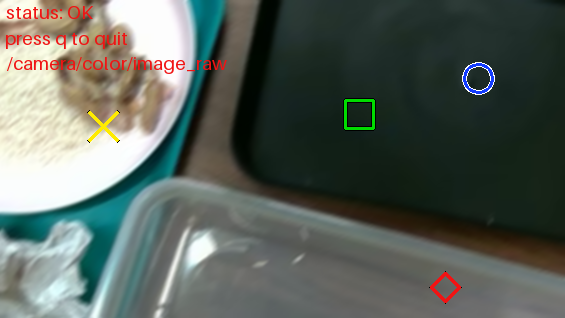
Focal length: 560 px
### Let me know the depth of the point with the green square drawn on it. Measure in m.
0.339 metres.

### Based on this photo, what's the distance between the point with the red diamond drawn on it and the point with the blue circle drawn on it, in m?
0.130 metres.

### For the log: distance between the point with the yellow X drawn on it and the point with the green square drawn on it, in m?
0.150 metres.

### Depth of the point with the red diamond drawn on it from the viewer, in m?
0.323 metres.

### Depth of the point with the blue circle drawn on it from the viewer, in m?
0.347 metres.

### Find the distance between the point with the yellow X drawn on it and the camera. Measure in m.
0.320 metres.

